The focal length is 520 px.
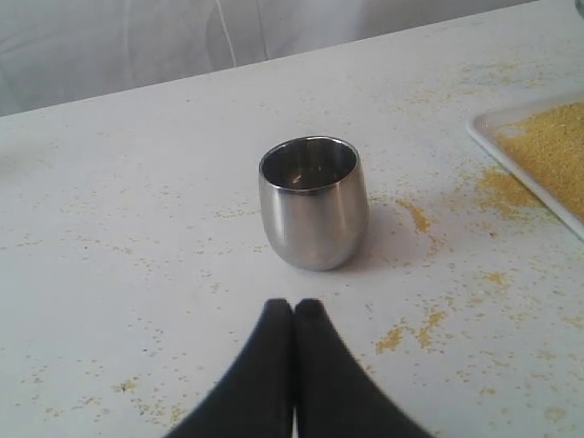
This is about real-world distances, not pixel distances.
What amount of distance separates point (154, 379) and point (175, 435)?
0.823ft

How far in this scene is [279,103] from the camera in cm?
57.3

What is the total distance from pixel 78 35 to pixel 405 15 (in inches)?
17.95

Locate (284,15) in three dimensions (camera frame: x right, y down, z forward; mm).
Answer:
(-10, -284, 715)

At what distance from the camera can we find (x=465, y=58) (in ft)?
2.01

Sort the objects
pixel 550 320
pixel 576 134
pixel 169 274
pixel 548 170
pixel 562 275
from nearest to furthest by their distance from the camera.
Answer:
pixel 550 320 < pixel 562 275 < pixel 169 274 < pixel 548 170 < pixel 576 134

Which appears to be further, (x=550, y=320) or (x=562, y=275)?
(x=562, y=275)

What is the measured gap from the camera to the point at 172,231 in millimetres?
415

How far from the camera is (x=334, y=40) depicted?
74.7cm

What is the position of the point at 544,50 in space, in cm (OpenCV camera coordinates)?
(29.3, -19.7, 60.4)

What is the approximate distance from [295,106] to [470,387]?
36.8 centimetres

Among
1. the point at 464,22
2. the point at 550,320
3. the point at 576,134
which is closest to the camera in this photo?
the point at 550,320

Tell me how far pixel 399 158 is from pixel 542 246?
14.8 cm

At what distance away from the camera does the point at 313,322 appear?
103mm

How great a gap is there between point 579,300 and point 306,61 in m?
0.45

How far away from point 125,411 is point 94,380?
3.3cm

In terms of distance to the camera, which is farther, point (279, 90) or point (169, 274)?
point (279, 90)

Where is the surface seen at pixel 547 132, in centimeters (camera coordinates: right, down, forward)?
(22.6, -7.7, 46.2)

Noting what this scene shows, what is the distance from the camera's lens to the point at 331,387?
0.265 feet

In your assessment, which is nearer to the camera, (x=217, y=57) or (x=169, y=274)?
(x=169, y=274)

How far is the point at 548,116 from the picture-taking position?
483 millimetres

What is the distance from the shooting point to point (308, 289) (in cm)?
34.4

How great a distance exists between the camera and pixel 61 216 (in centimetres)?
45.3
